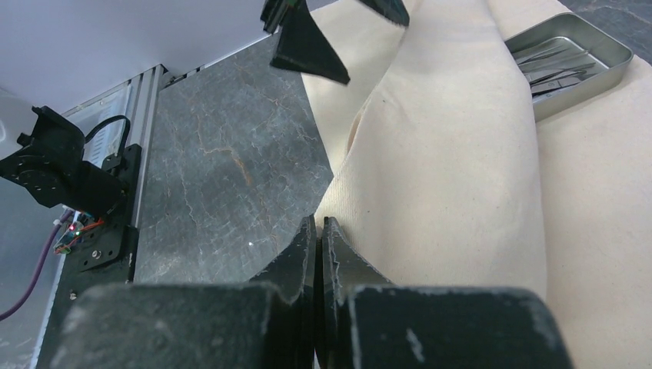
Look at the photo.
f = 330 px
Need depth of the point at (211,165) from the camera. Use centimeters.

About 44.9 cm.

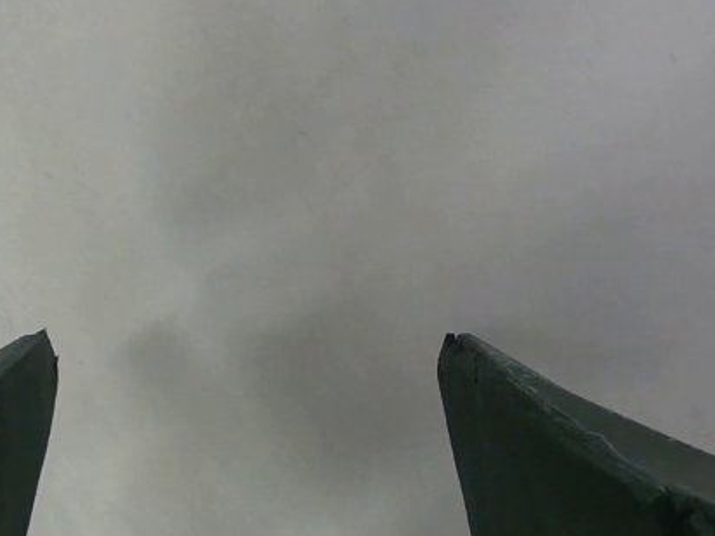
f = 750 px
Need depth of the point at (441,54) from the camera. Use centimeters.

About 16.9 cm.

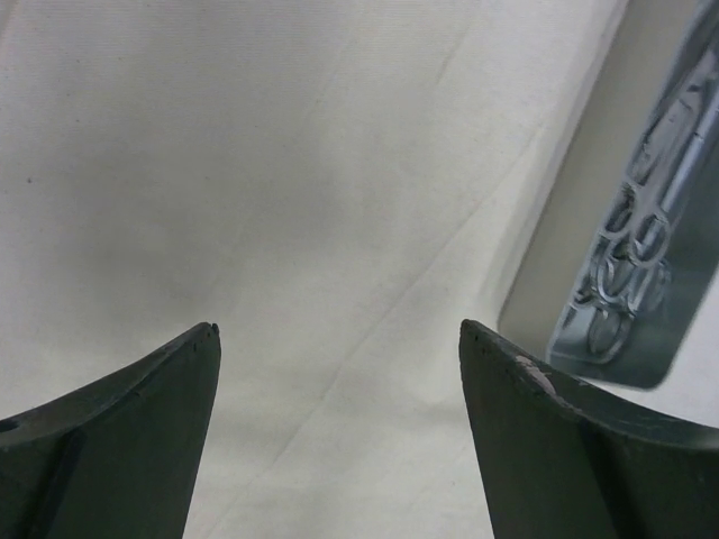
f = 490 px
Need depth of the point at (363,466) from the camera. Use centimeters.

About 20.4 cm.

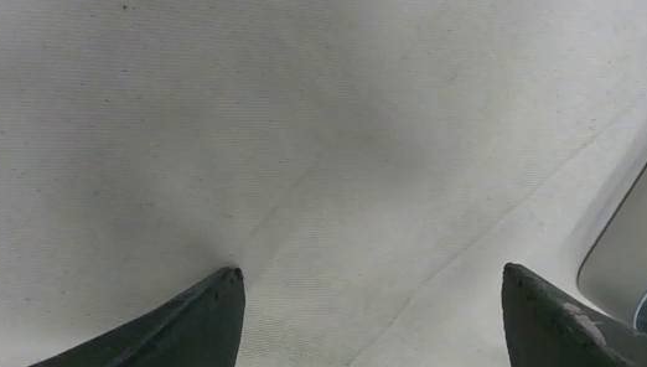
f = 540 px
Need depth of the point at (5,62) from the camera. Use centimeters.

About 11.5 cm.

